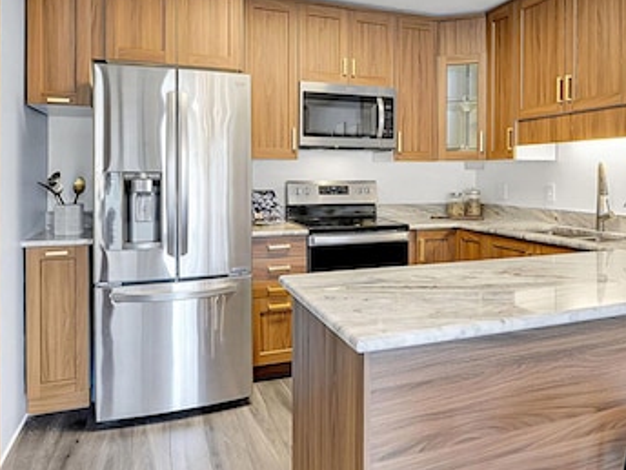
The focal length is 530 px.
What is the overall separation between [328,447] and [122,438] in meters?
1.70

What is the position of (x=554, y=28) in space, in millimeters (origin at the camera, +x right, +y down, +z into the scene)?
(1526, -1305, 3113)

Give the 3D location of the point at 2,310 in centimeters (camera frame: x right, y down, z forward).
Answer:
(-137, 32, 252)

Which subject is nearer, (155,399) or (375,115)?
(155,399)

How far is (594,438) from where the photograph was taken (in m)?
1.54

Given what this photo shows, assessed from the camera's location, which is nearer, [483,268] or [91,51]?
[483,268]

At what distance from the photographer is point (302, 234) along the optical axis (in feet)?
11.1

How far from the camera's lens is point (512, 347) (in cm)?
140

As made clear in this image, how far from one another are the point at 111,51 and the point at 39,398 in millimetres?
1887

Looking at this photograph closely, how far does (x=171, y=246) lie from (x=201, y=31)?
1300 millimetres

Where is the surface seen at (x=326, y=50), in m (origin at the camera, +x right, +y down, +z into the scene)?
(0.10, -1.34, 3.70)

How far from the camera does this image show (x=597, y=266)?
1964 millimetres

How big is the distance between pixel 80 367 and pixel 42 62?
164cm

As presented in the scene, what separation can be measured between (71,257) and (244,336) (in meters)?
1.01

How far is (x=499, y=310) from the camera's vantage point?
4.44 feet

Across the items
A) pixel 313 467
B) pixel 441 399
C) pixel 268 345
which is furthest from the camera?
pixel 268 345

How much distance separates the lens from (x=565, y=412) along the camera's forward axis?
58.5 inches

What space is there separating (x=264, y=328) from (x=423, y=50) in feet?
7.76

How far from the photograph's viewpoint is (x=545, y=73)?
323 cm

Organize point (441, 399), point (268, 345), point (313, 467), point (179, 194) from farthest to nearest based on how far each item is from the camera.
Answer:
point (268, 345) > point (179, 194) > point (313, 467) > point (441, 399)

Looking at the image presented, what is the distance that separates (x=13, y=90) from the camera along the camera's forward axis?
267cm

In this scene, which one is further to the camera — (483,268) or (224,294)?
(224,294)

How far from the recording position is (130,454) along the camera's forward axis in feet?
8.73
